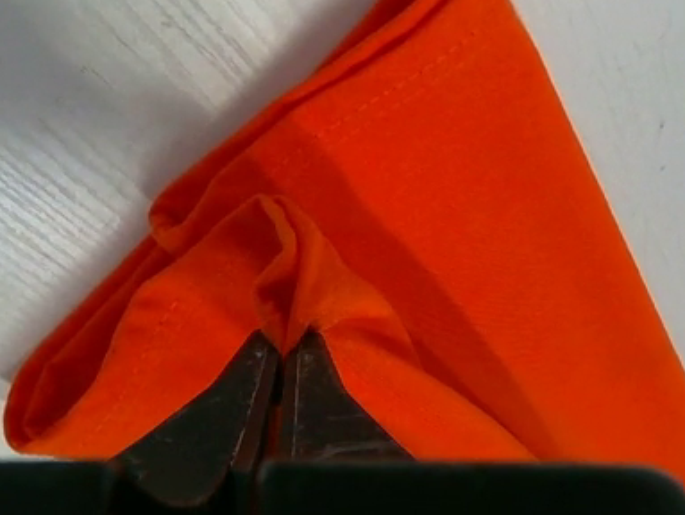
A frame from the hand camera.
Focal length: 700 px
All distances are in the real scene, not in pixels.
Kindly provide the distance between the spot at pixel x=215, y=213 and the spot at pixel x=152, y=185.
I'd say 1.7 cm.
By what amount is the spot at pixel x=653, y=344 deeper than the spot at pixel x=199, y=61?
The spot at pixel x=653, y=344 sits 14.9 cm further back.
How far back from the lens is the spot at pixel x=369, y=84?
Close to 17.5 cm.
